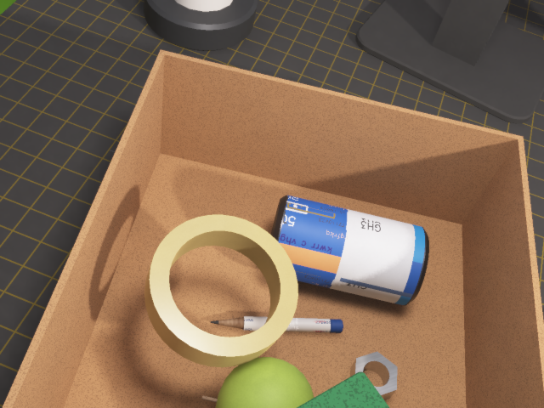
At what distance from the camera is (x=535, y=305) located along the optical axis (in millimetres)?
431

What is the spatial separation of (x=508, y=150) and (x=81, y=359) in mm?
373

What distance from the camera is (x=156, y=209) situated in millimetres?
574

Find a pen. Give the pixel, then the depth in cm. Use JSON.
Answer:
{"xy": [294, 326], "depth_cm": 51.5}

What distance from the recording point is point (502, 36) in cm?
81.0

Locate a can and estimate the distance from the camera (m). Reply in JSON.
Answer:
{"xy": [352, 250], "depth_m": 0.506}

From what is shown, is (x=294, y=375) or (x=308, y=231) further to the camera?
(x=308, y=231)

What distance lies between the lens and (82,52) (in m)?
0.685

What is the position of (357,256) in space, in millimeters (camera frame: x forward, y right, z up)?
(506, 66, -40)

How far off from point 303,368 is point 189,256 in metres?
0.132

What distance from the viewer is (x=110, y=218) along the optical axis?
467 mm

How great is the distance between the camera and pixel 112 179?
444 mm

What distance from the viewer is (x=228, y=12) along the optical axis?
0.709 metres

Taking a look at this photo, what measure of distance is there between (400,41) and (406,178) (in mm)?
251

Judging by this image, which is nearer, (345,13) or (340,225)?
(340,225)

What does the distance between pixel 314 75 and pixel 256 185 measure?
180 mm

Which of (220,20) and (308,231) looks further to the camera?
(220,20)

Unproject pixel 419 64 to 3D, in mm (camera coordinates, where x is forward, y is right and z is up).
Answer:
(749, 168, 159)

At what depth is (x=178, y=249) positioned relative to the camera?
43.9 cm
